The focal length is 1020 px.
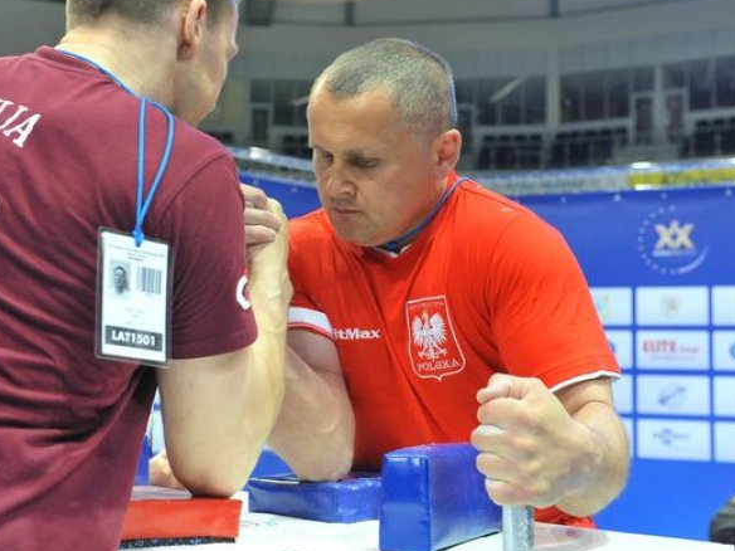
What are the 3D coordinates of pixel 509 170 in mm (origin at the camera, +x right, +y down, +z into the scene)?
(2179, -1626, 15859)

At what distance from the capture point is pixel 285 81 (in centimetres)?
1588

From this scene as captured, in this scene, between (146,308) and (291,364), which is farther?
(291,364)

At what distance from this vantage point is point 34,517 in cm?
90

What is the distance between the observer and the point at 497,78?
54.3 feet

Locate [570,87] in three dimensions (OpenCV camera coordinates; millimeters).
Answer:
(3246, -3017, 16486)

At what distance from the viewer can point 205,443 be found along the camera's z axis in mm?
1084

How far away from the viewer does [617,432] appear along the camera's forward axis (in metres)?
1.35

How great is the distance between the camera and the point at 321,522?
1.28 m

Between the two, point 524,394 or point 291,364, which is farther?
point 291,364

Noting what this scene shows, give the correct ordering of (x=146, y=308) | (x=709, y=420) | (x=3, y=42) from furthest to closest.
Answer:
(x=3, y=42), (x=709, y=420), (x=146, y=308)

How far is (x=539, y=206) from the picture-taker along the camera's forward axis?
216 inches

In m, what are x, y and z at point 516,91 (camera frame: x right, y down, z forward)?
(2.41, -3.00, 16.65)

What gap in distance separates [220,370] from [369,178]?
28.7 inches

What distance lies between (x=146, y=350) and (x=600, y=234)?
456cm

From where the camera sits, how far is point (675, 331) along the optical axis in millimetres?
5118

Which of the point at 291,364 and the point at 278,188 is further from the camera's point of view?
the point at 278,188

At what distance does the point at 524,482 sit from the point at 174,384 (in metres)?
0.37

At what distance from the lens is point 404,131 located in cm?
172

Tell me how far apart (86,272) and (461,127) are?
15640 mm

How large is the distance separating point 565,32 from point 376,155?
15302 millimetres

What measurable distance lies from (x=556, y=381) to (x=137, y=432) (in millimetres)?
655

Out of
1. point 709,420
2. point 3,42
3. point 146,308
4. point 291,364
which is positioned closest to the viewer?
point 146,308
